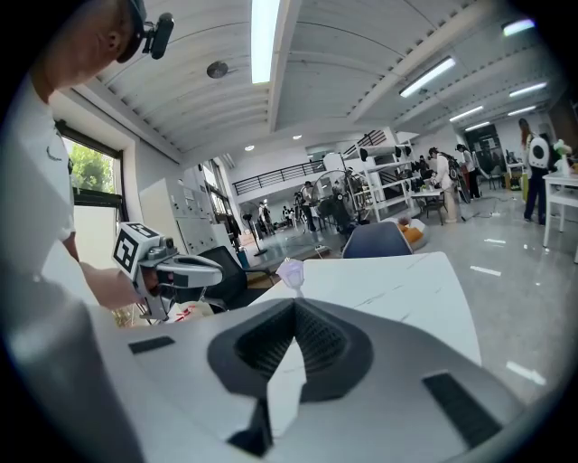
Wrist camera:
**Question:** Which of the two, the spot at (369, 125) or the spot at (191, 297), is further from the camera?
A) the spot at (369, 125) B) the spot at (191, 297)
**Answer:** A

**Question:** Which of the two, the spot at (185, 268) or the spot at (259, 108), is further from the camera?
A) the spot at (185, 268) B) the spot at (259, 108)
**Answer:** B

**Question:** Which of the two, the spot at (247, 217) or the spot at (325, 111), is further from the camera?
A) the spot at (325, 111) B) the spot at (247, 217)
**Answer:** B

